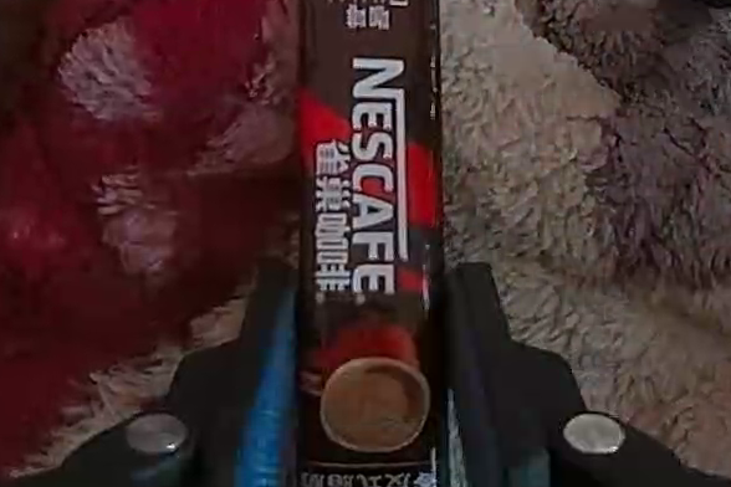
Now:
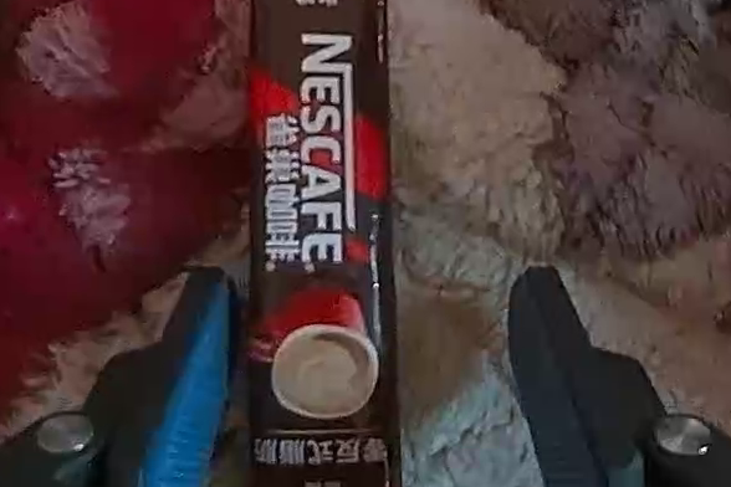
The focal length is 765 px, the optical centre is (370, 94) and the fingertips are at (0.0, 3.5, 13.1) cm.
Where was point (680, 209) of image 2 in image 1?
out of view
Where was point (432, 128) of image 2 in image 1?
[484, 153]
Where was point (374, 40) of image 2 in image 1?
[427, 65]
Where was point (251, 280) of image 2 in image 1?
[301, 309]
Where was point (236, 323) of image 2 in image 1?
[296, 346]
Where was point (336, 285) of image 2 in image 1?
[387, 317]
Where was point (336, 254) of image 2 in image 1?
[388, 285]
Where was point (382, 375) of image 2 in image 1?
[433, 409]
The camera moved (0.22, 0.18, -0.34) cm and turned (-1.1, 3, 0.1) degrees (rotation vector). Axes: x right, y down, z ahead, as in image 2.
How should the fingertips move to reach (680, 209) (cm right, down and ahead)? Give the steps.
In image 1: out of view, so can't triangulate
Depth by eye ≈ 13.8 cm
Right of the camera ≈ 6.0 cm
Down from the camera ≈ 2.2 cm
Offset = (right, down, depth) − fingertips = (6.0, 2.2, 13.8) − (0.0, 3.5, 13.1) = (6.0, -1.3, 0.7) cm
If I closed now, would that point be between the fingertips? no
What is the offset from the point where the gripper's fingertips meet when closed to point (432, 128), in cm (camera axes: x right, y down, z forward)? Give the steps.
In image 1: (484, 153)
Lens distortion: too large to triangulate
Depth by eye ≈ 13.6 cm
Right of the camera = (x − centre x) × depth ÷ focal length = (432 − 370) × 13.6 ÷ 765 = 1.1 cm
Down from the camera = (y − centre y) × depth ÷ focal length = (128 − 94) × 13.6 ÷ 765 = 0.6 cm
Offset = (right, down, depth) − fingertips = (1.1, 0.6, 13.6) − (0.0, 3.5, 13.1) = (1.1, -2.9, 0.5) cm
If I closed now, would that point be between the fingertips? no
